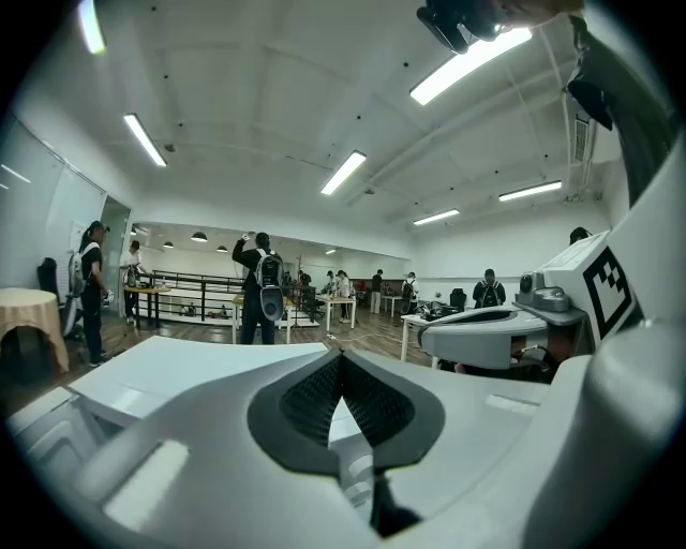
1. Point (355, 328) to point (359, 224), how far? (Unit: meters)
Approximately 2.857 meters
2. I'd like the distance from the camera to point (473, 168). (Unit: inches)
Approximately 89.5 inches
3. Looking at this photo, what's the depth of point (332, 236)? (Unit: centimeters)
Approximately 415.4 centimeters
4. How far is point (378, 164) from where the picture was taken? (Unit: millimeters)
Approximately 2844 millimeters
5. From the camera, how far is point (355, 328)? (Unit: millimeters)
Approximately 3839 millimeters
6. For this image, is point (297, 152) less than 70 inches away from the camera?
Nope
